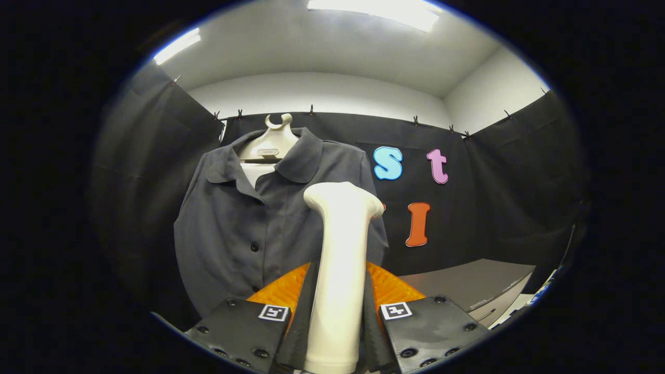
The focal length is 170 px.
<question>How far is the shirt located at (244, 223) from the grey table located at (467, 280)?</question>
<answer>68.0 centimetres</answer>
<question>From the camera, how far is the steamer located at (340, 270)?</question>
<answer>10.9 centimetres</answer>
<question>Check whether the distance from the camera to the shirt located at (244, 223) is below 18 centimetres.</question>
<answer>no</answer>
<question>what depth is the grey table located at (467, 280) at</question>
<answer>37.4 centimetres</answer>
<question>What distance separates the spot at (475, 139) from the camera?</question>
<answer>112.3 centimetres</answer>
